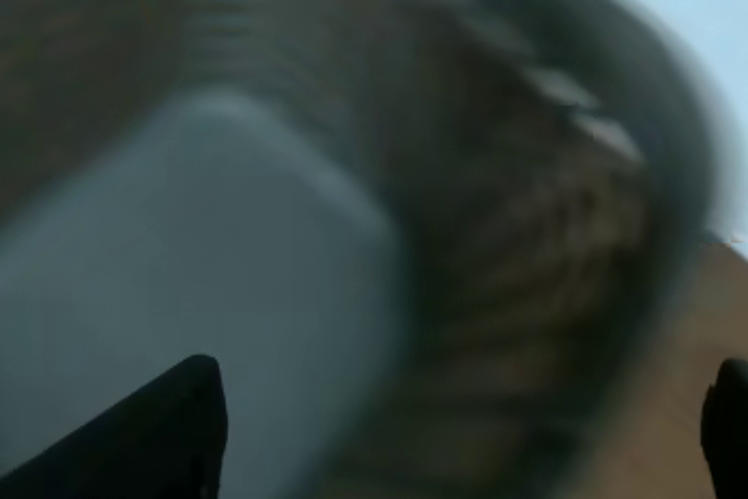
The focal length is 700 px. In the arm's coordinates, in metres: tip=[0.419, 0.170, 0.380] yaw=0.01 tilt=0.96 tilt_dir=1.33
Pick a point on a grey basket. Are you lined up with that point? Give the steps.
Grey basket: at (478, 84)
Going straight down, the gripper lands at: (248, 467)
Gap right in the image ≈ 0.074 m
Gap up in the image ≈ 0.168 m
Image right, in the arm's axes = (cos(yaw), sin(yaw)) = (cos(0.01), sin(0.01)) = (1.000, 0.010)
Image up, in the arm's axes = (-sin(yaw), cos(yaw)) = (-0.010, 1.000)
Move = gap right × image right + gap up × image up = 0.074 × (1.000, 0.010) + 0.168 × (-0.010, 1.000) = (0.072, 0.169) m
New position = tip + move = (0.419, 0.170) + (0.072, 0.169) = (0.491, 0.339) m
Length of the move = √(0.072² + 0.169²) = 0.184 m
Lined up (within 0.02 m)? 0.184 ≥ 0.02, so no
